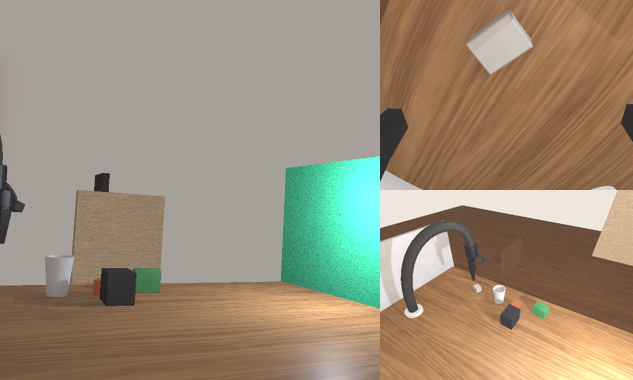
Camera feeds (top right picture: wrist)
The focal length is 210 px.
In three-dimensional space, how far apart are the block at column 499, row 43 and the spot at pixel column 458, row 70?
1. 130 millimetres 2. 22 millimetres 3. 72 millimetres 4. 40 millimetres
3

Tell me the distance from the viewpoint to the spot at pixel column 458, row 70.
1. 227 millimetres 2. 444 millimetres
1

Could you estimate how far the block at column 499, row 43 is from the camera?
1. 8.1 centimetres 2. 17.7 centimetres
2

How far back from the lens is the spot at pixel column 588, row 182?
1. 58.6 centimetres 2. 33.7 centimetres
2

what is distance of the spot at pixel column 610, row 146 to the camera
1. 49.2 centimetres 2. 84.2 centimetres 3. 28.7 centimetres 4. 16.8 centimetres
3

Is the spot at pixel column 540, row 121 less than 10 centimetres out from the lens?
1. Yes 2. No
2

